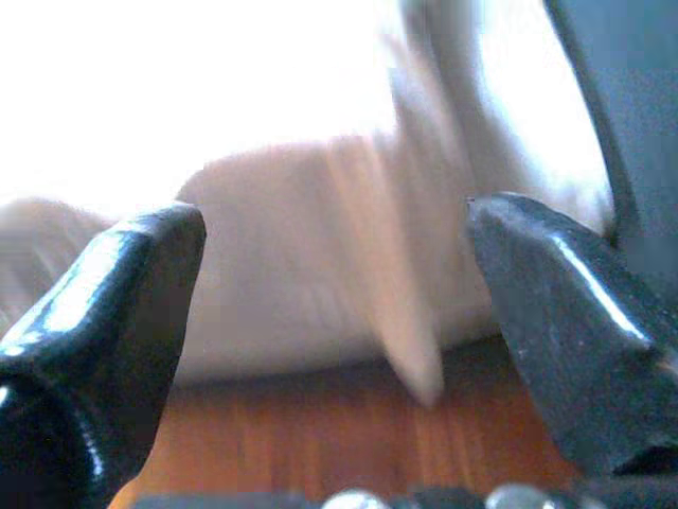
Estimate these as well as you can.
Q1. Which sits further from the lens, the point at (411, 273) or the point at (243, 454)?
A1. the point at (243, 454)

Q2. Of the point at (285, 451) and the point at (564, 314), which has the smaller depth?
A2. the point at (564, 314)

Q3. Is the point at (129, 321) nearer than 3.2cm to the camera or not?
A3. no

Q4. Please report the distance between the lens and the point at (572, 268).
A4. 6.4cm

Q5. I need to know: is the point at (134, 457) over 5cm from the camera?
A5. yes

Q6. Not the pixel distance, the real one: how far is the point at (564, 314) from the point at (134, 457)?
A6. 7.1cm

